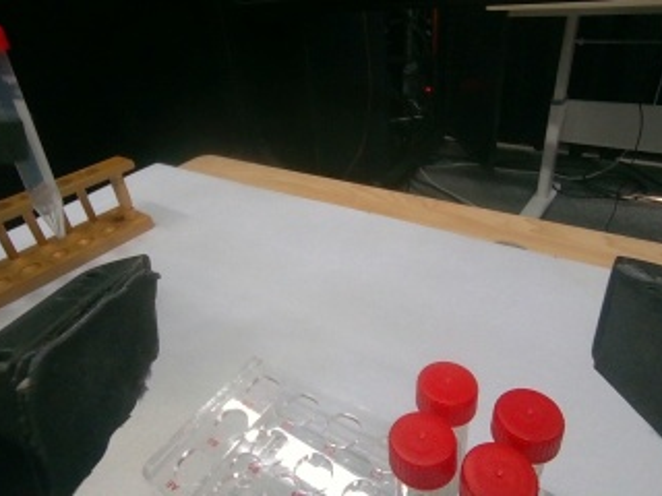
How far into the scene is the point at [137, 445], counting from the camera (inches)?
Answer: Maybe 11.3 in.
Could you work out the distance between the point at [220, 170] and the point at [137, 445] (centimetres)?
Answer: Somewhere around 50.5 cm.
